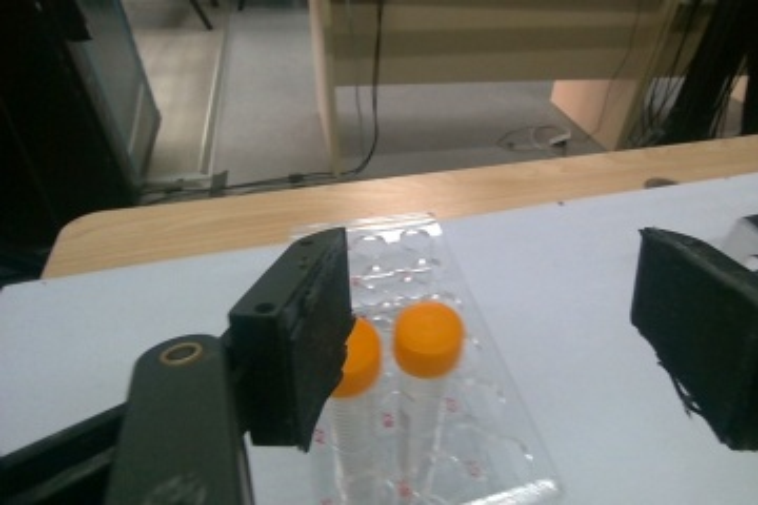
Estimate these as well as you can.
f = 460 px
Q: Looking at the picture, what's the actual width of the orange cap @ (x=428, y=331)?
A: 19 millimetres.
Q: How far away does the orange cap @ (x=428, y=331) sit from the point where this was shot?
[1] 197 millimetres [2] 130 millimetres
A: [2]
